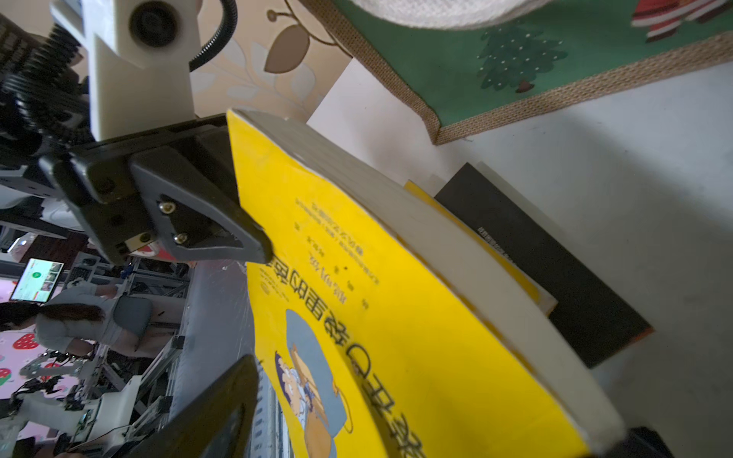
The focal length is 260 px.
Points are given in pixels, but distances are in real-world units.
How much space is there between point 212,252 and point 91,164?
0.067 meters

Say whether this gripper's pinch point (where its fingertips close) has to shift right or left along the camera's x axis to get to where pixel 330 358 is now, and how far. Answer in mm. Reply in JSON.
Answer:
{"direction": "left", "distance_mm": 19}

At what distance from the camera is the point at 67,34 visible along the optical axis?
0.494ft

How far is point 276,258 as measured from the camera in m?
0.133

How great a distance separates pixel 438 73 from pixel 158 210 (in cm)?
21.3

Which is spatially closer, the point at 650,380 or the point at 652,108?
the point at 650,380

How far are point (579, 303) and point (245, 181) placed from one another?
7.25 inches

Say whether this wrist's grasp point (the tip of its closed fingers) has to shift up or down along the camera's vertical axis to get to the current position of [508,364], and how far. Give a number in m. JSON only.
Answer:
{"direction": "up", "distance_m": 0.021}

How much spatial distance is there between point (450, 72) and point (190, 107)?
0.189m

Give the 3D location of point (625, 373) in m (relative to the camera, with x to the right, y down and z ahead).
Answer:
(0.126, 0.070, 0.128)

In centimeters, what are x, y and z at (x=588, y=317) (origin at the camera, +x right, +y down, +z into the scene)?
(11.2, 4.5, 13.3)

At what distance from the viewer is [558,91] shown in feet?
0.624

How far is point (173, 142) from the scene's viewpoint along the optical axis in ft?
0.487

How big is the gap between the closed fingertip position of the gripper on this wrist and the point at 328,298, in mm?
31

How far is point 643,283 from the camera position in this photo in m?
0.133

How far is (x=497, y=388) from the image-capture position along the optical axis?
6.0cm

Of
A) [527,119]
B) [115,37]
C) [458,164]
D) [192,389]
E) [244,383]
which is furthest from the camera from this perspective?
[192,389]

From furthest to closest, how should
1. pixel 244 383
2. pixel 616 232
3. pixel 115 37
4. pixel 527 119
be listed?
pixel 527 119 → pixel 616 232 → pixel 115 37 → pixel 244 383

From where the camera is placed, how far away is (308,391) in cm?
13.7

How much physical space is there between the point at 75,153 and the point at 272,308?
124 millimetres

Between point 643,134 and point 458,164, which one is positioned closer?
point 643,134

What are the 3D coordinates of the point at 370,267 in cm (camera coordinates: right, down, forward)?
(-0.1, 1.3, 8.4)

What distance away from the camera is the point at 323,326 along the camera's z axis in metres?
0.112

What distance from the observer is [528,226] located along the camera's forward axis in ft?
0.545

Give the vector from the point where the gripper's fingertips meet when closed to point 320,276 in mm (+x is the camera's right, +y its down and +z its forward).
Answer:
(-22, -30, 11)

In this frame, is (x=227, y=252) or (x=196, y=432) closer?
(x=196, y=432)

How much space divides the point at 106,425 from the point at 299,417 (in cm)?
95.2
